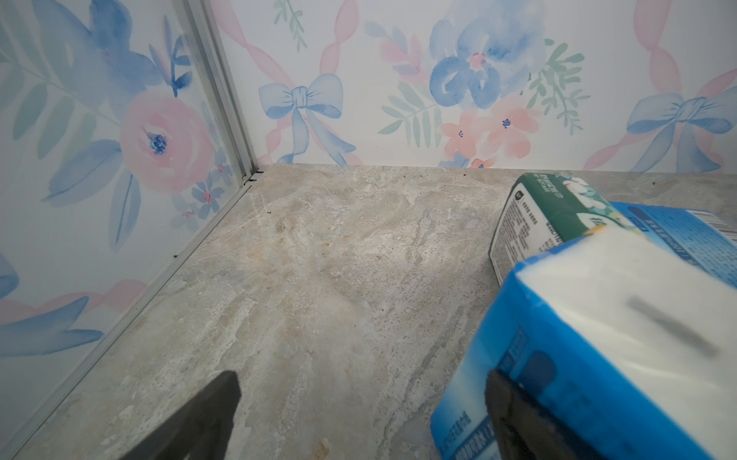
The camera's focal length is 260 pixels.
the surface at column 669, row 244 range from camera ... 0.170 m
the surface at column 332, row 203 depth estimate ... 0.355 m
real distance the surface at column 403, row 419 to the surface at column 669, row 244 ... 0.206 m
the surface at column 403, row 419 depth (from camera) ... 0.167 m
